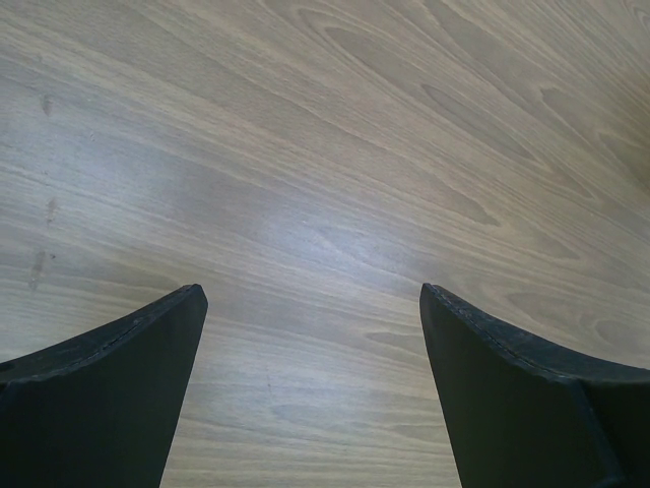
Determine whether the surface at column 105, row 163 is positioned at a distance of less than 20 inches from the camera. Yes
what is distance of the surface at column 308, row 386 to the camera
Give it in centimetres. 29.8
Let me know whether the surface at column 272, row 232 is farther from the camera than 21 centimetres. Yes
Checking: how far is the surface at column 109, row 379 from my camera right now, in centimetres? 8.6
